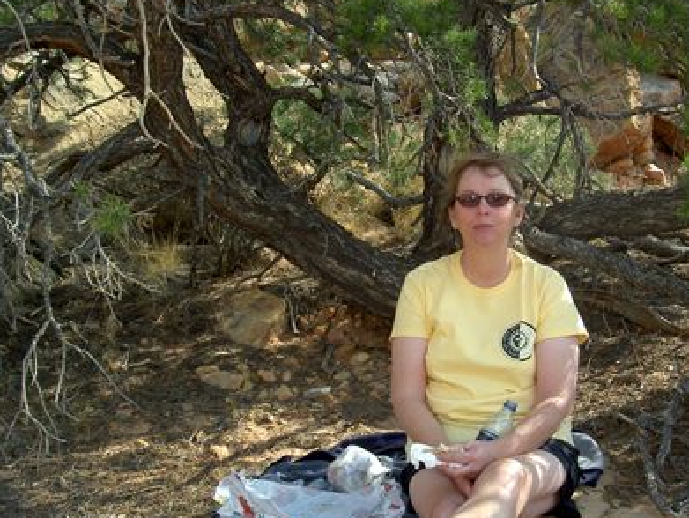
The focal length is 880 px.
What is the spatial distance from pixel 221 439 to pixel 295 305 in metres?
1.38

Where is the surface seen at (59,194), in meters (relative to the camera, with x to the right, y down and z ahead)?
(-1.08, -0.24, 3.41)

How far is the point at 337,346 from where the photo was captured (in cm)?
494

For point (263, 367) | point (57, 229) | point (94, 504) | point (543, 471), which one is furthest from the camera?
point (57, 229)

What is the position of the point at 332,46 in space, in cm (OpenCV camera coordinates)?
(-5, -92, 388)

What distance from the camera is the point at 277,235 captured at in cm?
456

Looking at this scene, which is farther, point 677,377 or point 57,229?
point 57,229

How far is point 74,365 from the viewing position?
4855 mm

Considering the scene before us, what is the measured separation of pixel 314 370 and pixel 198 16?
1941 millimetres

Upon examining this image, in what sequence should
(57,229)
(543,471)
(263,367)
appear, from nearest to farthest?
(543,471)
(263,367)
(57,229)

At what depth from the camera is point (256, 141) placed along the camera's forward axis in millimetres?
4595

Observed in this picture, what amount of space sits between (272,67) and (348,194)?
1.08 metres

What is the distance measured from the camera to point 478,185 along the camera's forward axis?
281 cm

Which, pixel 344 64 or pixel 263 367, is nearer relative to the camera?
pixel 263 367

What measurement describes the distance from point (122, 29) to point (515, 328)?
227cm

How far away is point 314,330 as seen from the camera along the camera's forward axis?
16.7 feet

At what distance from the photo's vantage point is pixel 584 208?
472 centimetres

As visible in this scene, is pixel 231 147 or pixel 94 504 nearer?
pixel 94 504

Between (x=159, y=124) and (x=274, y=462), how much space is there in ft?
5.60

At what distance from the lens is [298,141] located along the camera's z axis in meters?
5.22

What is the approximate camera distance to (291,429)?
4.13m

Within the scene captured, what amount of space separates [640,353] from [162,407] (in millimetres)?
2397

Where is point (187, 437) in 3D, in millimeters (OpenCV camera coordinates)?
(-717, 820, 4050)
